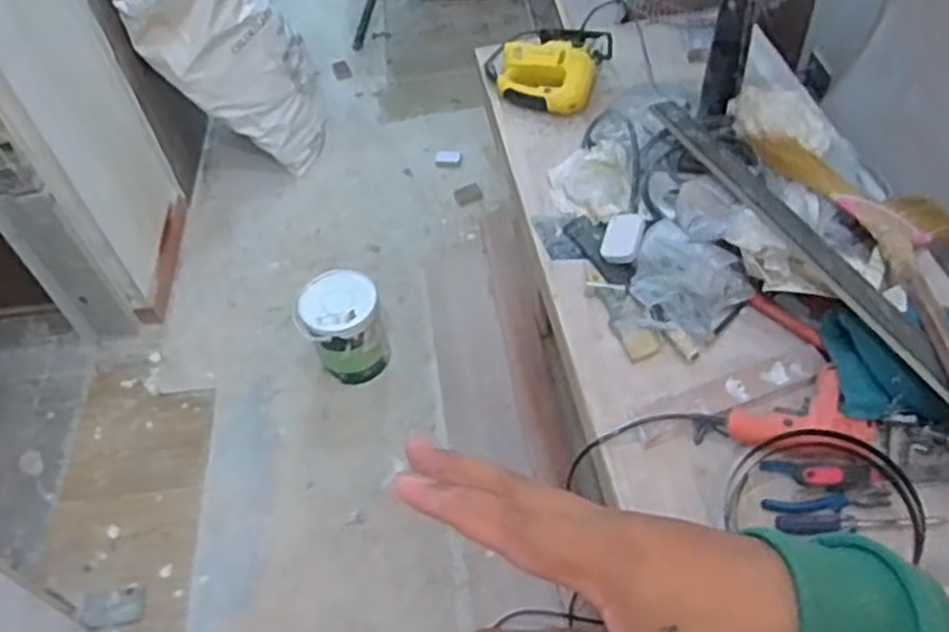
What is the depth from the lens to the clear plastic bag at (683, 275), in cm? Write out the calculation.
Edge pixels: (642, 241), (748, 299)
True size across the view ~ 18.1 cm
Size in pixels = sqrt((748 - 642)**2 + (299 - 241)**2) = 121 px
Focal length ~ 790 px
Distance from the camera = focal length * true size / size in pixels = 790 * 18.1 / 121 = 118.2 cm
